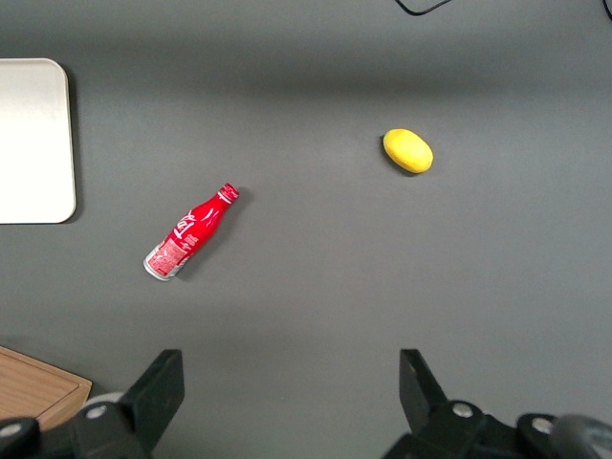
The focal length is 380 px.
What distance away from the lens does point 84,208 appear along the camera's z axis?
585mm

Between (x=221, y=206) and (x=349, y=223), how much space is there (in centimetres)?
19.5

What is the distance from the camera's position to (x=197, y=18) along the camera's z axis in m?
0.557

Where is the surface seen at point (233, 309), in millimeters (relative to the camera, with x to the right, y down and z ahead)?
(-125, 133, 608)

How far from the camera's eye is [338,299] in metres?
0.607

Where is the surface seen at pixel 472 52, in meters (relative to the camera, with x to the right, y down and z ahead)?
(0.240, -0.260, 0.569)

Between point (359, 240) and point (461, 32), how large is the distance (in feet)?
1.131

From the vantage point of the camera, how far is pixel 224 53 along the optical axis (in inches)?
22.18

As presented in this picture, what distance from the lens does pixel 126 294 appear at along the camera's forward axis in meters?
0.601

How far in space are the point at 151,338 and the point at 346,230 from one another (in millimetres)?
357

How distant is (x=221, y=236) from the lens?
1.942ft

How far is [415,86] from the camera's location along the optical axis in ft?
1.880

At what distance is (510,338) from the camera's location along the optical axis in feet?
2.037

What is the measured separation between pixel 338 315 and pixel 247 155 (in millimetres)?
290

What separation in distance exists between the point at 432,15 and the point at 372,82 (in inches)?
5.06

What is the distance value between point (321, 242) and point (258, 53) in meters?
0.299

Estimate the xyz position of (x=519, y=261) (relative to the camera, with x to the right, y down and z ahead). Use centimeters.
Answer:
(32.8, 5.5, 60.3)

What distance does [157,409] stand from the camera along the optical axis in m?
0.121
